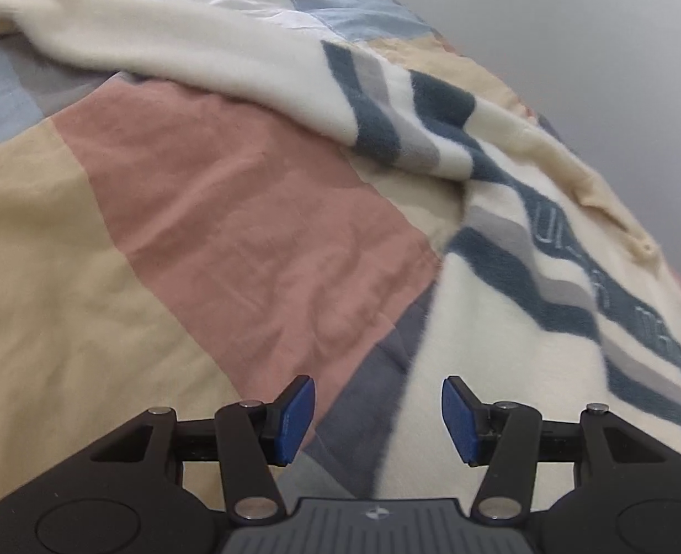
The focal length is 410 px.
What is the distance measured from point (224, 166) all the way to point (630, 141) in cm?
162.0

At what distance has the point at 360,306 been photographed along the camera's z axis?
23.5 cm

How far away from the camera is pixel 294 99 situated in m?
0.272

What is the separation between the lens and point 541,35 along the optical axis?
1.226m

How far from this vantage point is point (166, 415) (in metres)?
0.093

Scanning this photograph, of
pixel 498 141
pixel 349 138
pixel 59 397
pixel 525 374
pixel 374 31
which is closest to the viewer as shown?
pixel 59 397

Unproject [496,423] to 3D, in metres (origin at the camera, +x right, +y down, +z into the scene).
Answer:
(0.041, 0.039, 0.098)

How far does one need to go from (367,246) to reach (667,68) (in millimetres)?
1578

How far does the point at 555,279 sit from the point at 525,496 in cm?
28.6

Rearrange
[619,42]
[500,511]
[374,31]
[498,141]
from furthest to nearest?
[619,42] > [374,31] > [498,141] > [500,511]

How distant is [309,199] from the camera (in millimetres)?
264

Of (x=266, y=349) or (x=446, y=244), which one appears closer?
(x=266, y=349)

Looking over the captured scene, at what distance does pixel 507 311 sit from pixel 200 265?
20.0 centimetres

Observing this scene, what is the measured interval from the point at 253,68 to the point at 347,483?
0.878ft

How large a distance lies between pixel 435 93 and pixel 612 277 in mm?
292

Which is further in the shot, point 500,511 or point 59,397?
point 59,397

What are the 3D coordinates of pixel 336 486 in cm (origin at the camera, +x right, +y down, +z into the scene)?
(-0.3, 9.1, 16.4)

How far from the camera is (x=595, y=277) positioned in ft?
1.227

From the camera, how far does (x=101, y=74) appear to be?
0.224m

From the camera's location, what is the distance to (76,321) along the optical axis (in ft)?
0.480

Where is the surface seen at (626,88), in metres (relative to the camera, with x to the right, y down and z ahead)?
(1.044, -0.721, 1.152)

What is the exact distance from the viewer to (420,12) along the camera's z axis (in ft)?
4.620

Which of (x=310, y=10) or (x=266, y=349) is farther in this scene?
(x=310, y=10)
